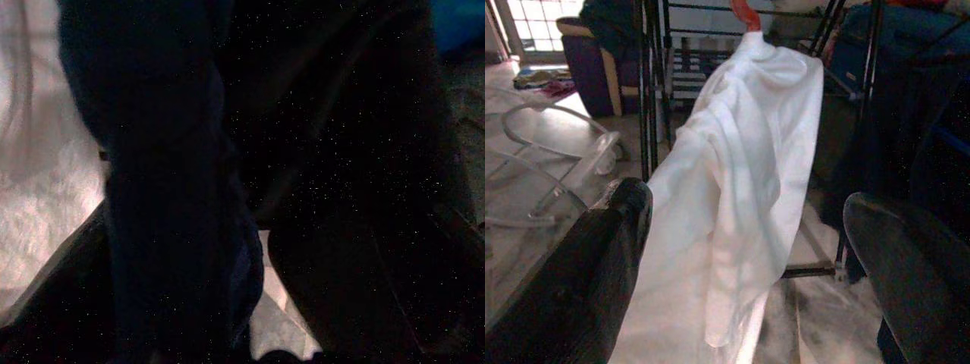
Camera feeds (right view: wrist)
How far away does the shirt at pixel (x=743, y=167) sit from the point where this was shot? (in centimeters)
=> Looks like 20.3 cm.
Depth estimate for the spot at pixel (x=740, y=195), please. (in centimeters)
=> The camera is 20.8 cm from the spot at pixel (x=740, y=195).
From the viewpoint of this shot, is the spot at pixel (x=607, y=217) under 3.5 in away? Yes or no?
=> yes
